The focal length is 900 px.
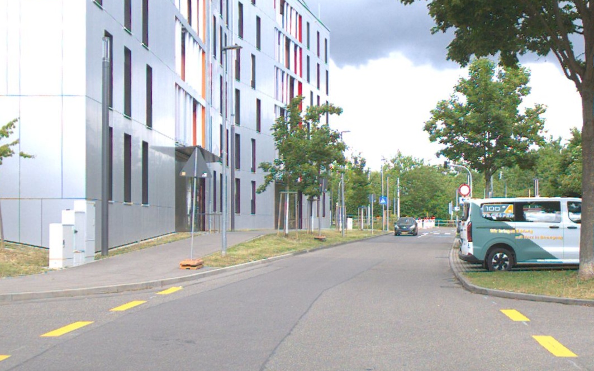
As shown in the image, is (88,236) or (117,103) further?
(117,103)

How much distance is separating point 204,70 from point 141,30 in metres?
15.5

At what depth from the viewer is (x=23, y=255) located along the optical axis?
2447cm

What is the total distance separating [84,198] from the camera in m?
26.3

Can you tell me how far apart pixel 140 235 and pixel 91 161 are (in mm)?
6527

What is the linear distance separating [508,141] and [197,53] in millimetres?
16009

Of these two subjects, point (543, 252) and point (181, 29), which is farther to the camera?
point (181, 29)

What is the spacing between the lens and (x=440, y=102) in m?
45.4

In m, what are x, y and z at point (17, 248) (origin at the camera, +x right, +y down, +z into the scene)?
(-7.77, 1.69, 25.79)

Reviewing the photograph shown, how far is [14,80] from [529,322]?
1867cm

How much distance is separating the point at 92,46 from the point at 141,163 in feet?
22.3

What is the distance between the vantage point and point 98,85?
90.2 feet

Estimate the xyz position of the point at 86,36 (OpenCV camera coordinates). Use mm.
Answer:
(-6010, -4058, 26504)

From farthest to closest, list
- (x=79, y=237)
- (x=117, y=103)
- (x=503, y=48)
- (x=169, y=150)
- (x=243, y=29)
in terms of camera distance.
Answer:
(x=243, y=29), (x=169, y=150), (x=117, y=103), (x=79, y=237), (x=503, y=48)

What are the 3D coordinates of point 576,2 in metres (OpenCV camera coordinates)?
(5.97, -3.73, 19.00)

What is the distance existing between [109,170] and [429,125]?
2171 cm

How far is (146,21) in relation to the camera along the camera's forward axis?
34.8 meters

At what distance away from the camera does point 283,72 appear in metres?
71.1

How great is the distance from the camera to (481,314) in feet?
44.0

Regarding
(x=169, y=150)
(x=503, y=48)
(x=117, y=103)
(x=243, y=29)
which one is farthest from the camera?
(x=243, y=29)

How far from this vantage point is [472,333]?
37.2ft

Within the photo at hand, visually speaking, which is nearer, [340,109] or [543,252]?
[543,252]

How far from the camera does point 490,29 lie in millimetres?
19286
